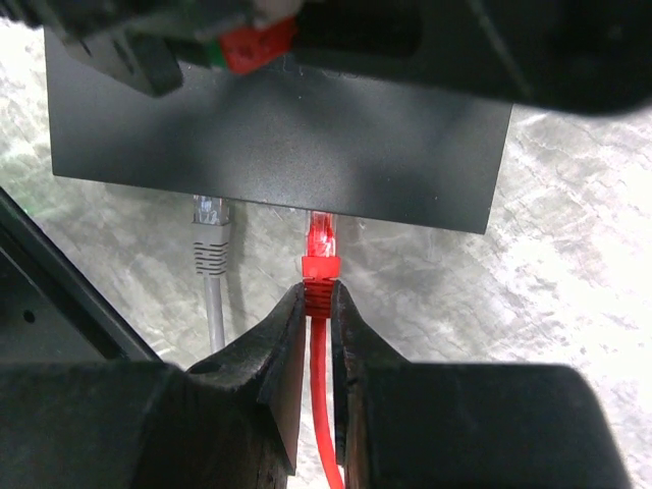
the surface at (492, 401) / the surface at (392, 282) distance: 0.136 m
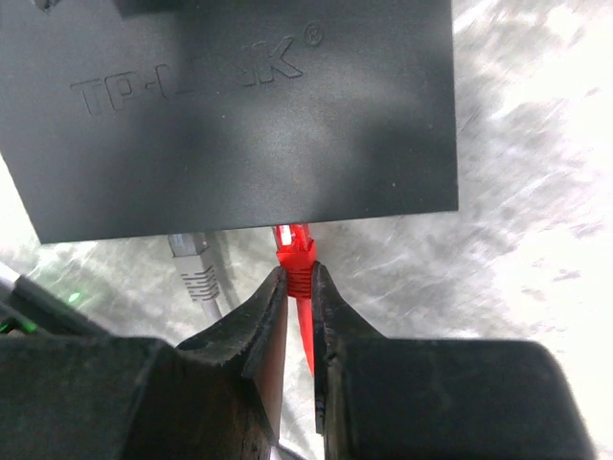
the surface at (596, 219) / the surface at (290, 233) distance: 0.105 m
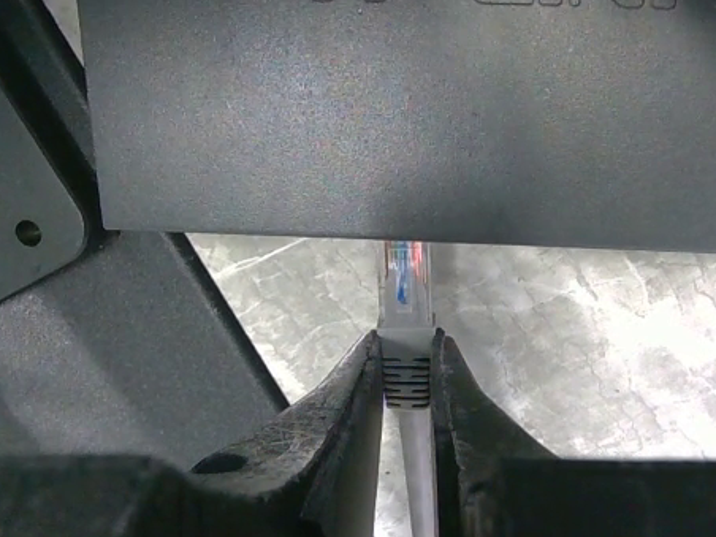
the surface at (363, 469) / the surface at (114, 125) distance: 0.081 m
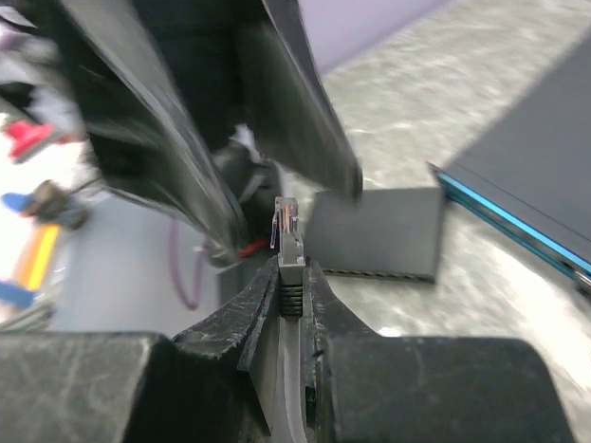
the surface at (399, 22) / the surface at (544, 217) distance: 0.456 m
